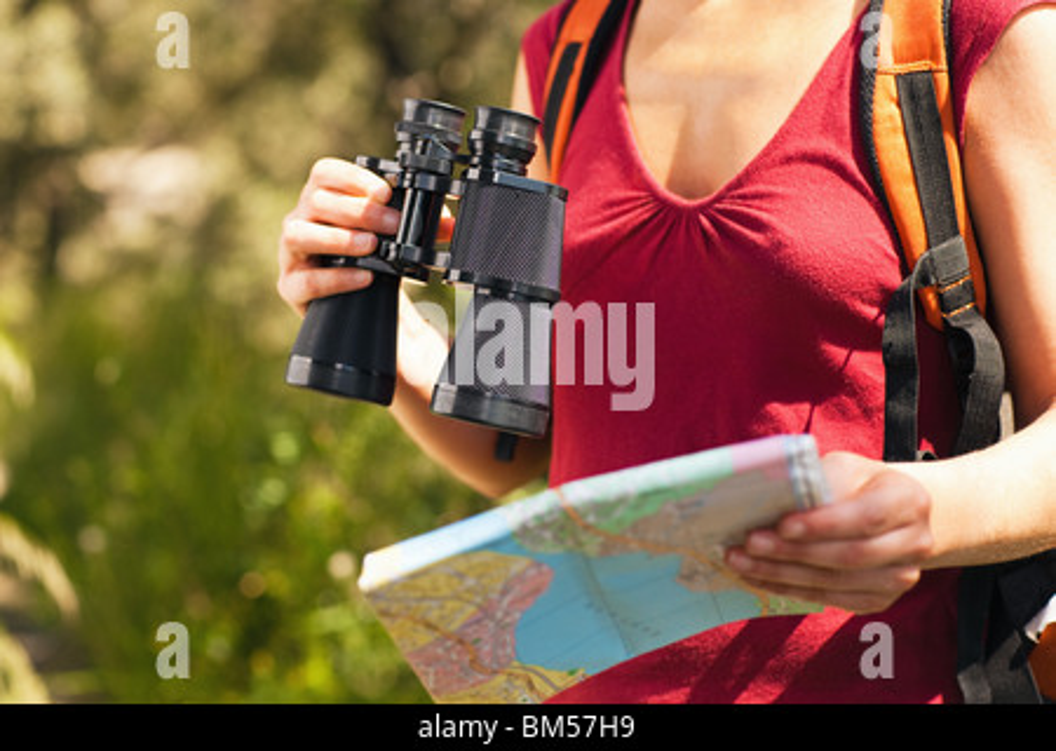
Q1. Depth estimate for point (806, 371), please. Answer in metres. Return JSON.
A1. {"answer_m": 1.158}

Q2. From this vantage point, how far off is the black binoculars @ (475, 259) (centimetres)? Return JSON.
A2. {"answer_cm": 116.1}

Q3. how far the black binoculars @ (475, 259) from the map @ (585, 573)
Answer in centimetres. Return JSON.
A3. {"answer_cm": 20.6}

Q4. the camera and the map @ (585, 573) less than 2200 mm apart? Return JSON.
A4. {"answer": true}

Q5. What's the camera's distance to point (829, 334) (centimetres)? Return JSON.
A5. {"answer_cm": 114.9}

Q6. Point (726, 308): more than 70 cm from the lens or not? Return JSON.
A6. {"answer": true}

